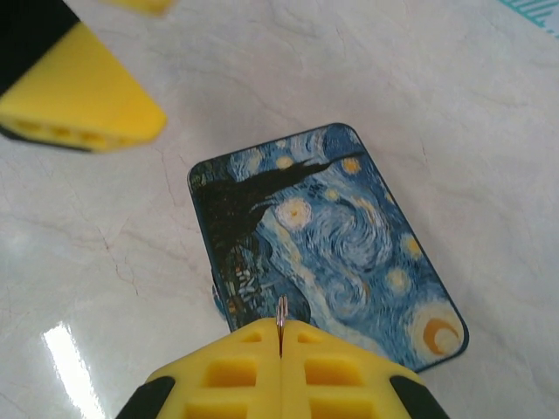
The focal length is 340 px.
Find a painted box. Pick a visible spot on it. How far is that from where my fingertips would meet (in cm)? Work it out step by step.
Where the fingertips would meet: at (280, 340), depth ≈ 9.3 cm
Painted box: at (333, 236), depth ≈ 22.0 cm
Forward = object depth - fingertip depth = 22.0 - 9.3 = 12.7 cm
Right of the fingertips ≈ 3.5 cm
Down from the fingertips ≈ -1.9 cm
Straight-line distance = √(forward² + right² + down²) = √(12.7² + 3.5² + (-1.9)²) = 13.3 cm
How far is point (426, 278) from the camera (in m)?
0.208
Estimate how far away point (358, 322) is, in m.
0.197
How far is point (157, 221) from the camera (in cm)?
30.6
